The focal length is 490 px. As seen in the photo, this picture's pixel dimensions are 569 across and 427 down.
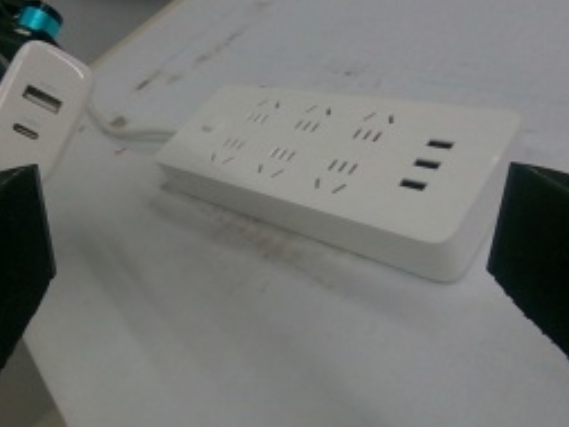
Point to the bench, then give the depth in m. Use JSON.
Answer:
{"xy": [450, 19], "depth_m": 0.376}

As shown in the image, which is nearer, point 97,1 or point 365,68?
point 365,68

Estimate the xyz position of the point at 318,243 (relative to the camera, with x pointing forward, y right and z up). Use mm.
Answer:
(271, 17, -16)

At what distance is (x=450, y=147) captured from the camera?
0.798 ft

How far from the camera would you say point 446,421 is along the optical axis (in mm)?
190

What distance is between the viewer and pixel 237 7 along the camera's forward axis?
55.8cm

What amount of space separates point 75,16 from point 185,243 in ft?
5.780

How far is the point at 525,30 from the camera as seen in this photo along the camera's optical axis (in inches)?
13.20

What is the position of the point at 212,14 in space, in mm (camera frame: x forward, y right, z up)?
(573, -86, 237)

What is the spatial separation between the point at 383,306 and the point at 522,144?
11.7 centimetres

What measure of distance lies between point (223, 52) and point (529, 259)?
1.463 ft

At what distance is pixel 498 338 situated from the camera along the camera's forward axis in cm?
20.5

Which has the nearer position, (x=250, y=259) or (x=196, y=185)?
(x=250, y=259)

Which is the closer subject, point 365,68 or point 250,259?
point 250,259

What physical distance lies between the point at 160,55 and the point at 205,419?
445 mm

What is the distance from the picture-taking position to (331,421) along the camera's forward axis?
0.203 m

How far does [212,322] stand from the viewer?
0.258 m

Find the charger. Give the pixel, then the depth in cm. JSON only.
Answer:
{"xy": [30, 104], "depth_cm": 15.5}

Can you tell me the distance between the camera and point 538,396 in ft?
0.610
